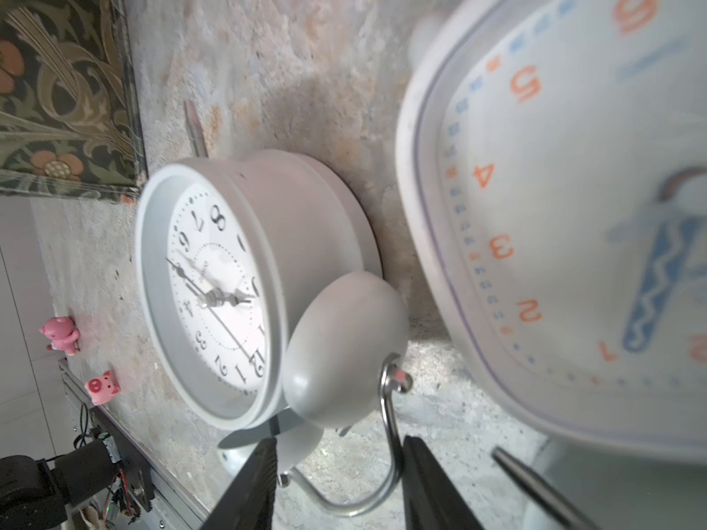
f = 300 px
left-right and up-down from the gripper axis to the white twin-bell alarm clock at <214, 293>: Left 0.057 m; up 0.024 m
axial distance tip to the white twin-bell alarm clock at <214, 293>: 0.050 m
